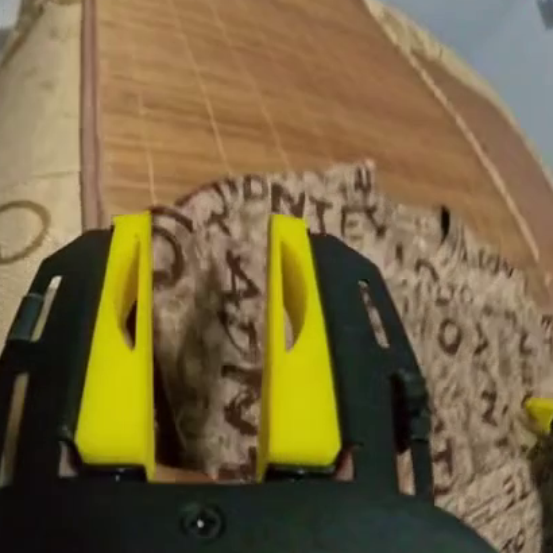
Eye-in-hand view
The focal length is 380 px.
**How much further from the lens than pixel x=449, y=367 is pixel x=337, y=20? Report lengths in mm.**
roughly 412 mm

**How far is pixel x=55, y=178 from me, looking through this camera? Report lengths in mm.**
roughly 230 mm

**Camera distance of pixel x=534, y=289? Report lengths in mm.**
roughly 634 mm

**Estimate the distance between the camera and pixel x=437, y=62. Report lengths in mm.**
roughly 1136 mm

